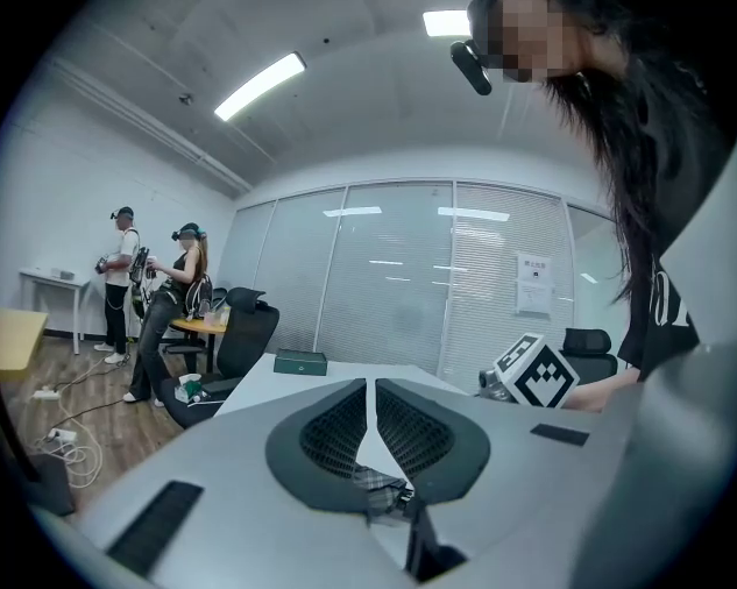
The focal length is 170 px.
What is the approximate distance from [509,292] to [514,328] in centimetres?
27.0

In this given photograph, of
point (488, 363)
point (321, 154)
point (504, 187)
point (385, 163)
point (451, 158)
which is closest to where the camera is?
point (488, 363)

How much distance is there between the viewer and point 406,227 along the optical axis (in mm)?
1431

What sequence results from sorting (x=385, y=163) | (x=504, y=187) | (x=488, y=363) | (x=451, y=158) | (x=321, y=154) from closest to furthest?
(x=488, y=363) < (x=504, y=187) < (x=451, y=158) < (x=385, y=163) < (x=321, y=154)

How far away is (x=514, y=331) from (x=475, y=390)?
51.8cm

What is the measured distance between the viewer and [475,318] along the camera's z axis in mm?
1160

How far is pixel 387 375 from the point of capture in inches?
35.56

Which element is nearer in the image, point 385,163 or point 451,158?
point 451,158

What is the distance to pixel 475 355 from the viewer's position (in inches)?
44.04

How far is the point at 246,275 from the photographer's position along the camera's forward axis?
199.0 cm

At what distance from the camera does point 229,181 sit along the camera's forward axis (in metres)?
1.995

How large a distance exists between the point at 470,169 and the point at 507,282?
1123mm

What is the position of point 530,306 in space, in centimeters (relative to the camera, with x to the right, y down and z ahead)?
(119.8, 9.1, 102.4)

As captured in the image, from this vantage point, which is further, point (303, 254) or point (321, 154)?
point (321, 154)

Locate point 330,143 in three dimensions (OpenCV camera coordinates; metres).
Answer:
(-0.525, -2.049, 1.922)

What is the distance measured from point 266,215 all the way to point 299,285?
1.259 metres

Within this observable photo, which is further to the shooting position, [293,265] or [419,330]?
[293,265]

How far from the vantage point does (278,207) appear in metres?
2.002

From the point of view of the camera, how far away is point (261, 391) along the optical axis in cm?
49.4

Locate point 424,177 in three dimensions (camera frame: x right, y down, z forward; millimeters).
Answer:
(524, -1103, 1430)

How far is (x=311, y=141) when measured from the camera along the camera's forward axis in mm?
2057

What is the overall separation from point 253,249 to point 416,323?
216.4 cm

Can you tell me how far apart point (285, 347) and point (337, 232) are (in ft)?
4.107
